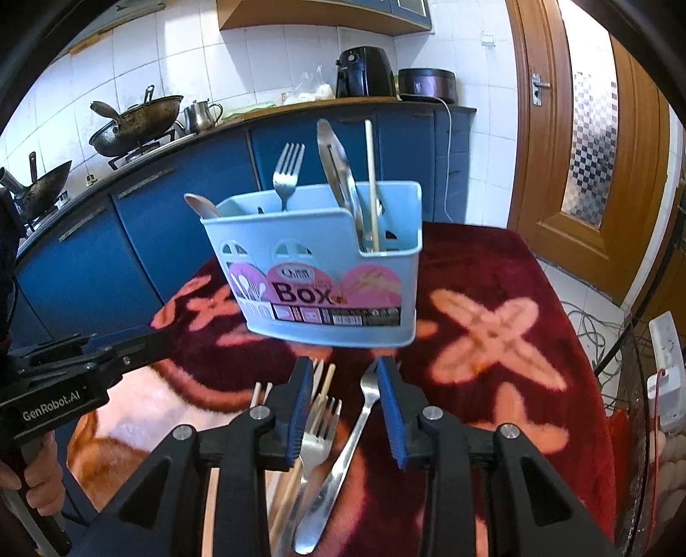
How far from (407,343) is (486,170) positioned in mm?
1457

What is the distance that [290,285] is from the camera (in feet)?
0.715

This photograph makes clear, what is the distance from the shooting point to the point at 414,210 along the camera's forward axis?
8.08 inches

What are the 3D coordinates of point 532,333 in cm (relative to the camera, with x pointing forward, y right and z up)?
(22.9, 20.3, -3.9)

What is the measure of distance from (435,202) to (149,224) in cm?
122.4

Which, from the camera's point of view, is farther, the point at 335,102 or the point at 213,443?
the point at 335,102

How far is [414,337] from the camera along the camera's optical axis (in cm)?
25.4

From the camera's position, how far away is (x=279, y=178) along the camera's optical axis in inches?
8.86

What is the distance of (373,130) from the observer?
782 millimetres

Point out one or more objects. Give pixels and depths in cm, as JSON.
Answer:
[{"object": "blue box", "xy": [317, 266], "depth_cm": 20.2}]

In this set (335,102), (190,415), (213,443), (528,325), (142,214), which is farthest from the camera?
(335,102)

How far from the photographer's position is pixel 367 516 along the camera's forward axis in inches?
5.07

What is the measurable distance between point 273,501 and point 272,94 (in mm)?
1345

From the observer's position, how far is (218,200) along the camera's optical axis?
1.934ft

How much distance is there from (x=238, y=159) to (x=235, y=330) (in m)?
0.504

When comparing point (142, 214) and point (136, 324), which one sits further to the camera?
point (136, 324)

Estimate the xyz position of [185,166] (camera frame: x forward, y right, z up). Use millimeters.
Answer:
(487, -380, 312)

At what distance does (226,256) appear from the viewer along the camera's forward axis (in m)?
0.225
